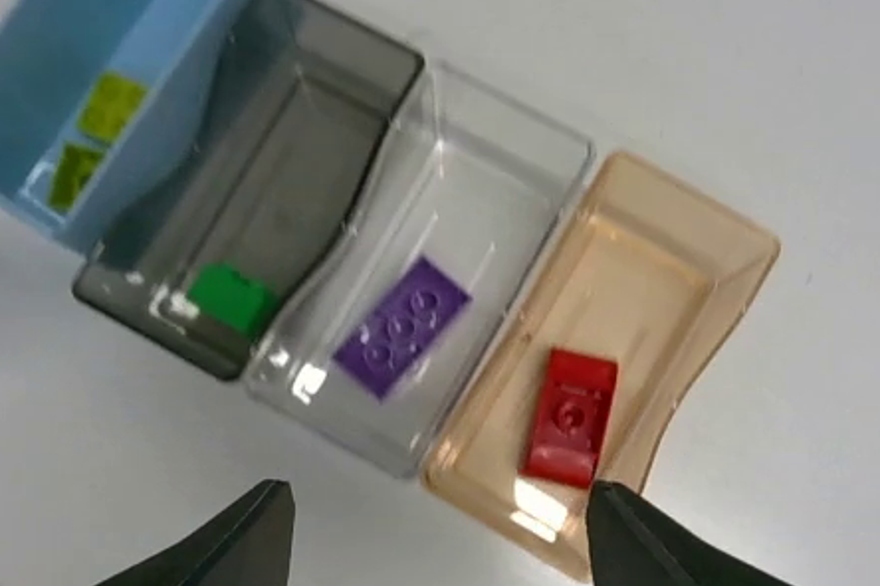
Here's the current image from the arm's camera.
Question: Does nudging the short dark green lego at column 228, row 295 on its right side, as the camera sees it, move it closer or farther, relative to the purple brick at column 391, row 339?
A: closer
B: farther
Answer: B

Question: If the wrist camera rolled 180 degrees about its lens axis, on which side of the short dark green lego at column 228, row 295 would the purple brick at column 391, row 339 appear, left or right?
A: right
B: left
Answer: B

